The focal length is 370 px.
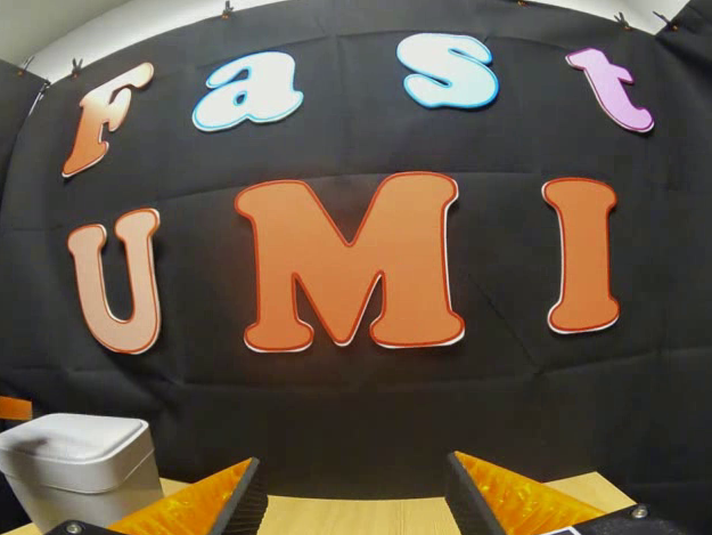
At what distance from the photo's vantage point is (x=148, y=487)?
1.163 feet

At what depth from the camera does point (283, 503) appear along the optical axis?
605 millimetres

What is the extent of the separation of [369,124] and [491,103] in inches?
9.99

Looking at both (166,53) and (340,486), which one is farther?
(166,53)

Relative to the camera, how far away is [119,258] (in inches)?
24.18

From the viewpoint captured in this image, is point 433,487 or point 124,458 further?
point 433,487

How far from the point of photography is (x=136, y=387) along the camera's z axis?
61.1cm

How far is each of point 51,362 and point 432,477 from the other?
2.975 ft

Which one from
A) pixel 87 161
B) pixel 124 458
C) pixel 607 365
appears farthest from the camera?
pixel 87 161

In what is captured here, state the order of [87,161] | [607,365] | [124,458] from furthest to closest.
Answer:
[87,161] > [607,365] > [124,458]

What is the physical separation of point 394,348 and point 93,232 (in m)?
0.660

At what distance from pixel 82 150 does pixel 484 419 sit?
112.3 centimetres

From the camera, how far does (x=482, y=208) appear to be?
59.2cm

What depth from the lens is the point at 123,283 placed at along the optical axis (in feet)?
2.004

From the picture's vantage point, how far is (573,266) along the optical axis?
0.581 meters

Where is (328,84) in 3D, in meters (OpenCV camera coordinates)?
(-0.050, -0.416, 0.648)

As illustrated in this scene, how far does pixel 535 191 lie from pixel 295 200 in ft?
1.393

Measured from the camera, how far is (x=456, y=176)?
59.9 cm

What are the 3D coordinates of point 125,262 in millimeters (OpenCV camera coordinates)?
(-447, -21, 614)

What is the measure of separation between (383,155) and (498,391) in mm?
511

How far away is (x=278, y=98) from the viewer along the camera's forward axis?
2.147 ft

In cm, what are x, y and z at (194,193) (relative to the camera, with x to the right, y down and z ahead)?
(-29.4, -16.0, 61.4)

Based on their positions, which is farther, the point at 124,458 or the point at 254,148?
the point at 254,148
